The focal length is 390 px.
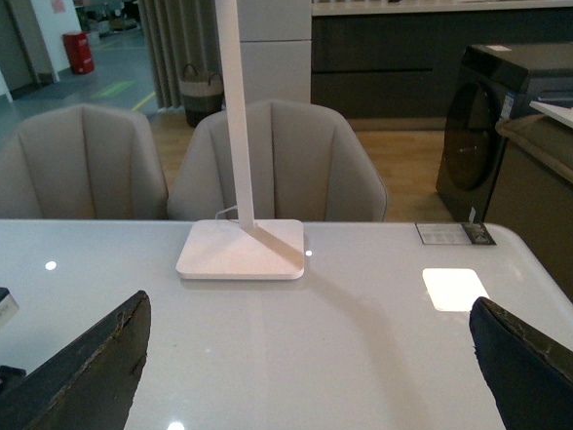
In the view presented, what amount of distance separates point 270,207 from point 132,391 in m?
0.906

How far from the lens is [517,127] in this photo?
5.203 feet

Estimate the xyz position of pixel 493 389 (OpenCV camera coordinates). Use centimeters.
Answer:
(4.8, 4.1, 9.0)

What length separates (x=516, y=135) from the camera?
5.157 feet

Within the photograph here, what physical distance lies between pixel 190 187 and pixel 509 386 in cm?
83.9

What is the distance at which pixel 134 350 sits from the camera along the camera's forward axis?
0.087m

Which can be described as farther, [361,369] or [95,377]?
[361,369]

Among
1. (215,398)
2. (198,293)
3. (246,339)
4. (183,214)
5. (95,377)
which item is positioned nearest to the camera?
(95,377)

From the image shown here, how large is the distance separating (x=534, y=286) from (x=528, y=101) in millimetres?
1264

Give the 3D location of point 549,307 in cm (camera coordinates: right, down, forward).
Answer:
(40.8, 14.4, 60.5)

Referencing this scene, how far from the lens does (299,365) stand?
0.518 metres

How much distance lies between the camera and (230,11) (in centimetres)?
56.7

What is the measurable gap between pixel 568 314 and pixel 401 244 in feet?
0.910

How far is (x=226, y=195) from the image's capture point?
36.81 inches

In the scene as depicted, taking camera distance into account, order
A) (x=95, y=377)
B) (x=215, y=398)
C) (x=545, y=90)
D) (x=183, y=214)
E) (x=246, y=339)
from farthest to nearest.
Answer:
(x=545, y=90) → (x=183, y=214) → (x=246, y=339) → (x=215, y=398) → (x=95, y=377)

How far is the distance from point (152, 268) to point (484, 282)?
57.8 centimetres

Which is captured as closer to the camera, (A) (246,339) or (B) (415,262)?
(A) (246,339)

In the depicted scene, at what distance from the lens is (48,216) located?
99.8 centimetres

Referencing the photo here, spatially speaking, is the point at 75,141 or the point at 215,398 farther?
the point at 75,141

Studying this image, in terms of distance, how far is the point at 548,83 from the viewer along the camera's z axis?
5.109 ft

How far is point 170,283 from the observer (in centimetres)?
66.2

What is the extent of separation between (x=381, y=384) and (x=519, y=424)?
0.449 m

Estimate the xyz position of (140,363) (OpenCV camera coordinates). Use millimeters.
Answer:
(-35, 36, 91)
